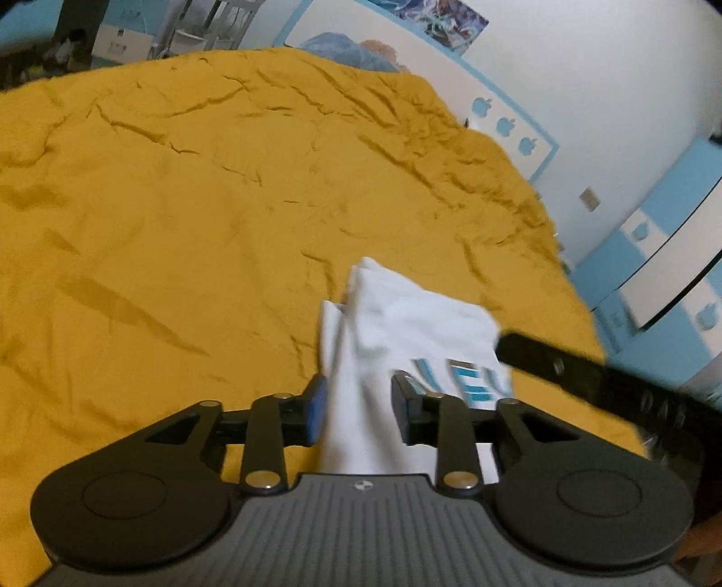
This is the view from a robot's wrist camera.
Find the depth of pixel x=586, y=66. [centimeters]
121.0

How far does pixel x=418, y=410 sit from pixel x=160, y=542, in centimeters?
8.4

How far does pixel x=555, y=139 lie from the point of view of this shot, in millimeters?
1551

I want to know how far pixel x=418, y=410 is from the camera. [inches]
4.1

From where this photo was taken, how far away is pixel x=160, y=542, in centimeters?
3.8

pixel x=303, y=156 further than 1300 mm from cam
no

